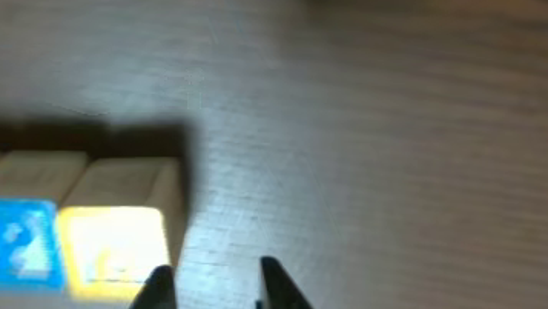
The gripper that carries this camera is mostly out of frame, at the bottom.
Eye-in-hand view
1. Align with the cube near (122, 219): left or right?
Left
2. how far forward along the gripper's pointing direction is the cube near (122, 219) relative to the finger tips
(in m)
Around 0.042 m
